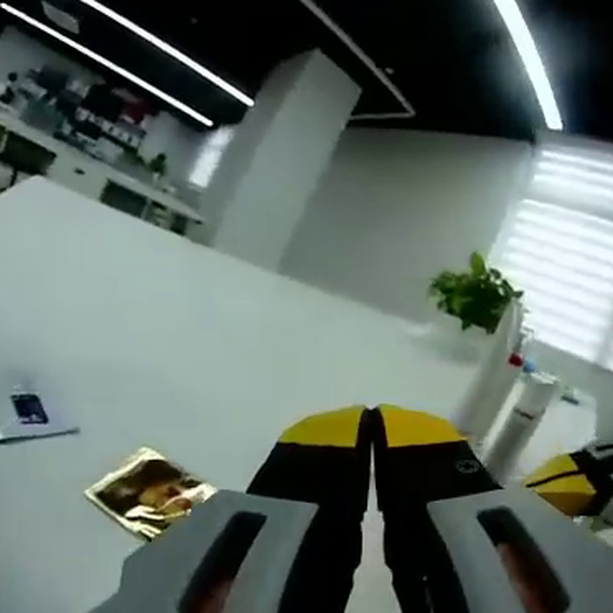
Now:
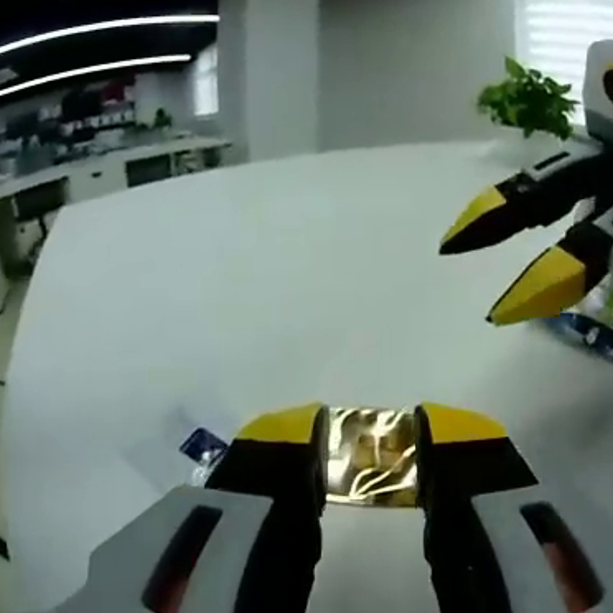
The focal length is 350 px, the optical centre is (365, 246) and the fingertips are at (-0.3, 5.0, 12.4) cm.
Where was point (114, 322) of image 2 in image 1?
[24, 285]
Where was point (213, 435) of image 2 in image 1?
[41, 406]
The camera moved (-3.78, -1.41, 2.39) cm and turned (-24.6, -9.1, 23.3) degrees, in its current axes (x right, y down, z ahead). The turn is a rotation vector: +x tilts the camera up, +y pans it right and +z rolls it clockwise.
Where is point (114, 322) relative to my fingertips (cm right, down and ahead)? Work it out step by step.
Same point in image 1: (24, 285)
Lens distortion: too large to triangulate
Estimated depth ≈ 25.2 cm
Right of the camera ≈ -22.8 cm
Down from the camera ≈ 6.8 cm
Offset = (right, down, depth) − fingertips = (-22.8, 6.8, 25.2) − (-0.3, 5.0, 12.4) = (-22.5, 1.8, 12.8) cm
Between the fingers? no
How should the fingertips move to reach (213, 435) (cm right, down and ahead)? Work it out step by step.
Same point in image 1: (41, 406)
Lens distortion: too large to triangulate
Estimated depth ≈ 16.1 cm
Right of the camera ≈ -8.5 cm
Down from the camera ≈ 10.5 cm
Offset = (right, down, depth) − fingertips = (-8.5, 10.5, 16.1) − (-0.3, 5.0, 12.4) = (-8.2, 5.5, 3.7) cm
Between the fingers? no
